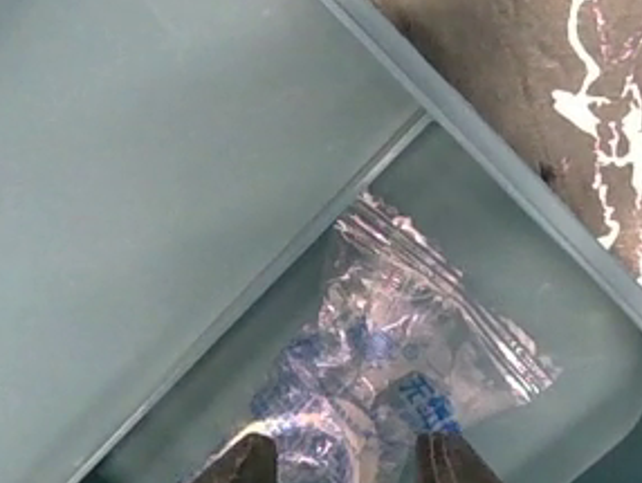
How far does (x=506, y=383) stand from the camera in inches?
6.62

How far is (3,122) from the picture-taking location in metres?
0.174

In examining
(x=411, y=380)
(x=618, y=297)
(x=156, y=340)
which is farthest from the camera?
(x=156, y=340)

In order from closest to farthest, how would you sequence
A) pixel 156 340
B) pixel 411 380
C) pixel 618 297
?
pixel 618 297 → pixel 411 380 → pixel 156 340

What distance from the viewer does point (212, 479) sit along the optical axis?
0.118 metres

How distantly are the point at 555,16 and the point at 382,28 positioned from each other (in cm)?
3.8

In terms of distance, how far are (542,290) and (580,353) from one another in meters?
0.015

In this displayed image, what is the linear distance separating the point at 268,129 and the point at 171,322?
0.043m

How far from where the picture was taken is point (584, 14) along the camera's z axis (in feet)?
0.513

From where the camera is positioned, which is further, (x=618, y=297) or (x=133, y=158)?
(x=133, y=158)

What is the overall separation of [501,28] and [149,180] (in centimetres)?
7.1

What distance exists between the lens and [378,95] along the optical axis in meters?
0.164

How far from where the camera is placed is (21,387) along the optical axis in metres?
0.184

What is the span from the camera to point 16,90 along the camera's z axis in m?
0.172

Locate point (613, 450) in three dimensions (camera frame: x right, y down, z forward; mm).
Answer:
(59, 42, 170)

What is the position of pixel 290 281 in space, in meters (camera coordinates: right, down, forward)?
(-0.006, 0.008, 0.173)

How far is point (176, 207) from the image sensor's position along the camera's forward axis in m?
0.173

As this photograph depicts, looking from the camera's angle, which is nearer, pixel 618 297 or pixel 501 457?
pixel 618 297

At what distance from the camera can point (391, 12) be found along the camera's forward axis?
16.1 centimetres

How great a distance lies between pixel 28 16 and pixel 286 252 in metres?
0.062

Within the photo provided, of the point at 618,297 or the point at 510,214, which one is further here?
the point at 510,214

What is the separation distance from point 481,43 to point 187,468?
10.3cm

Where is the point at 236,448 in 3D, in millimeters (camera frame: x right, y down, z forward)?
(-12, 30, 127)
